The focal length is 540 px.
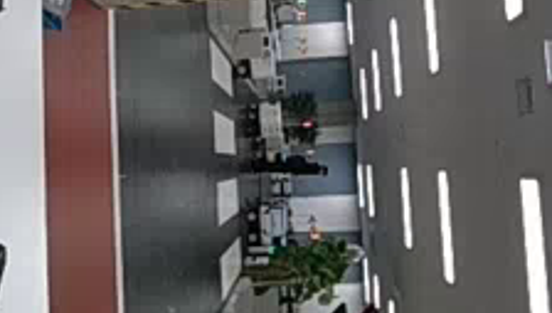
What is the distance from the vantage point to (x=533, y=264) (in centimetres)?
404.4

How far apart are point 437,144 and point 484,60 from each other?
79.11 inches

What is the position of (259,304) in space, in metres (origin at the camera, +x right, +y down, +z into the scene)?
(-0.300, 2.490, 9.231)

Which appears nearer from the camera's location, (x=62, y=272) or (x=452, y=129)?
(x=62, y=272)

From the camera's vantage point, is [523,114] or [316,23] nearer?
[523,114]

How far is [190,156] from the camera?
539.9cm

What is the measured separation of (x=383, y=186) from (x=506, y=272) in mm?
4419

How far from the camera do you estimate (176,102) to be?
191.20 inches

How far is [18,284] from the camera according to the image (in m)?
0.537

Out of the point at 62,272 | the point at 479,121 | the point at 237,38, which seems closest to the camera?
the point at 62,272

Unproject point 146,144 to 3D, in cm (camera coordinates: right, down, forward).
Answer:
(-96.9, -9.2, 391.5)

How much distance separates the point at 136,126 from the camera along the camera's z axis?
3.661 metres

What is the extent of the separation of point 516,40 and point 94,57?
3060 mm

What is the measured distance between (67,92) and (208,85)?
406.0 centimetres

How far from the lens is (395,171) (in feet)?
30.116

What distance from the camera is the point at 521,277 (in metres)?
4.433

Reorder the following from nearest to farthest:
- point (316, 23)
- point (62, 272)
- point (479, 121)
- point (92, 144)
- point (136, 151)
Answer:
point (62, 272)
point (92, 144)
point (136, 151)
point (479, 121)
point (316, 23)

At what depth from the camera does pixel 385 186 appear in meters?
9.156

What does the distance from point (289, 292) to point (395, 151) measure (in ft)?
9.546

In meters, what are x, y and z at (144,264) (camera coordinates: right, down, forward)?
(-0.931, 0.762, 3.723)

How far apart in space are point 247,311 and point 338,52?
4.923 m

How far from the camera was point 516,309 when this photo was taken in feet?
15.102

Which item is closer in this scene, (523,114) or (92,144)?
(92,144)
